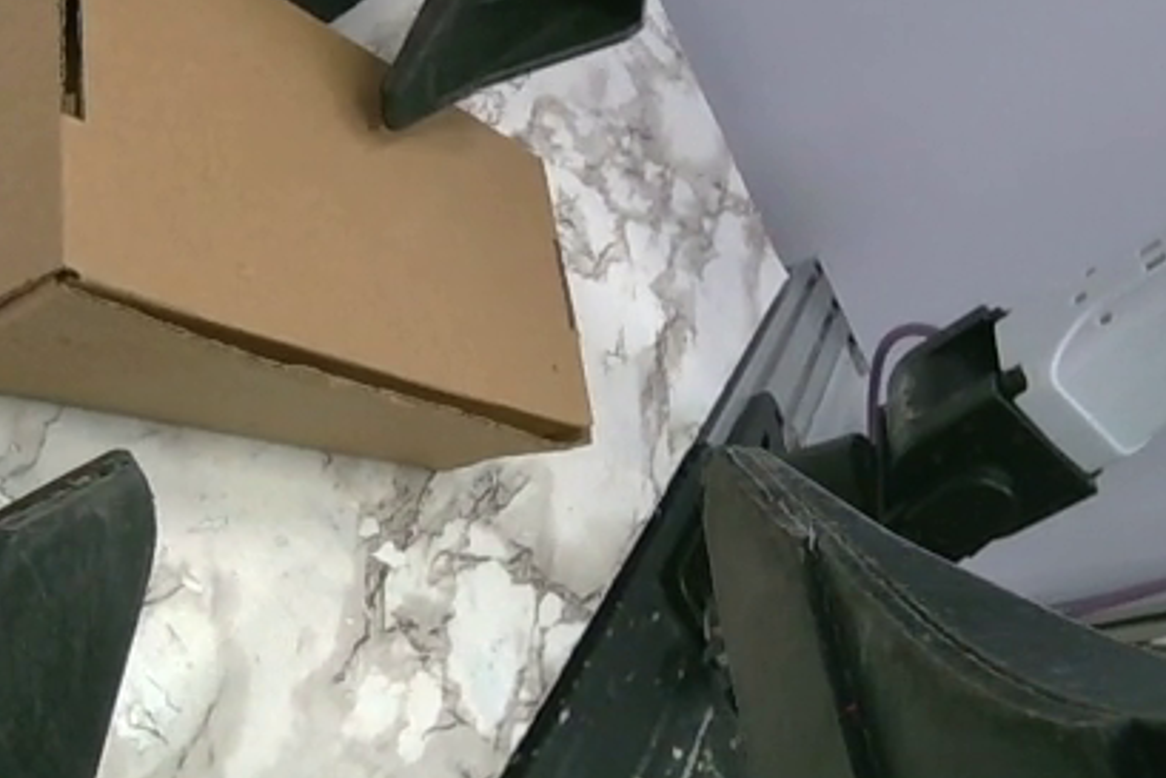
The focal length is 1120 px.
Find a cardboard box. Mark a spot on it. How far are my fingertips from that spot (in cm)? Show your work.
Where the fingertips would meet: pixel (426, 473), depth ≈ 14.9 cm
Cardboard box: pixel (169, 218), depth ≈ 21.1 cm
Forward = object depth − fingertip depth = 21.1 − 14.9 = 6.2 cm
Right of the fingertips ≈ -5.2 cm
Down from the fingertips ≈ -4.0 cm
Straight-line distance = √(forward² + right² + down²) = √(6.2² + (-5.2)² + (-4.0)²) = 9.0 cm
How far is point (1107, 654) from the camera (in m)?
0.080
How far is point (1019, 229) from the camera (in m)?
0.721
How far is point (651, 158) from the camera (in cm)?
60.2
